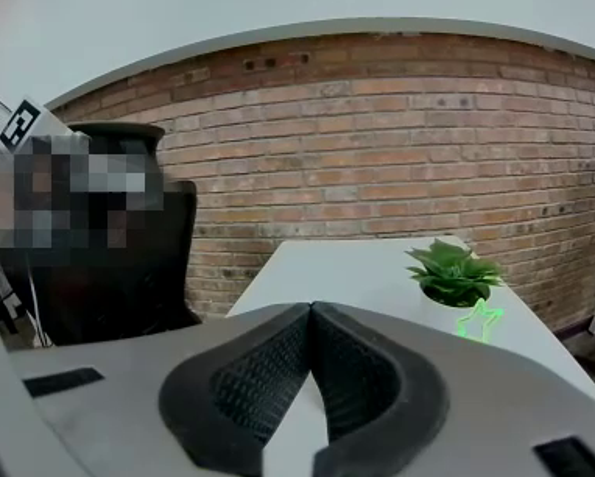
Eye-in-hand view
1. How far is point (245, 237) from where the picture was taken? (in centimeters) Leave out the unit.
89.8
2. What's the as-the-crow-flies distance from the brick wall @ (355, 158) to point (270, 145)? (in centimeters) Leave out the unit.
29.8
